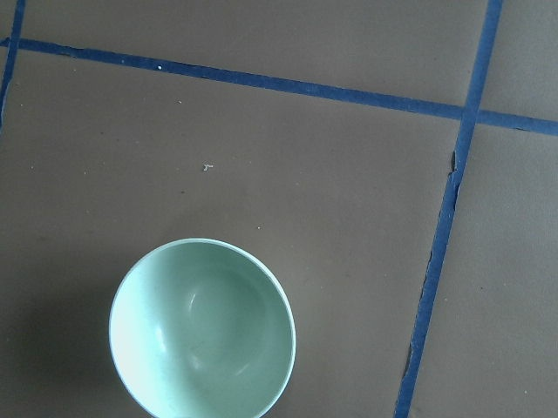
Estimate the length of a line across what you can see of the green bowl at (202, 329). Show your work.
Actual span ~ 13.3 cm
Edges: (109, 328), (294, 328)
Span in pixels = 294 - 109 = 185 px
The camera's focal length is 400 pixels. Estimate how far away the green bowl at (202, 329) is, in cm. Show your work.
Depth = focal length * actual span / span in pixels = 400 * 13.3 / 185 = 28.8 cm
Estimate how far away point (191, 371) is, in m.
0.313
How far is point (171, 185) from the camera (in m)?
0.336
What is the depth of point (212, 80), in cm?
32.9
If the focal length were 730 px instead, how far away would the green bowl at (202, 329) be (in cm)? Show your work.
Depth = focal length * actual span / span in pixels = 730 * 13.3 / 185 = 52.5 cm
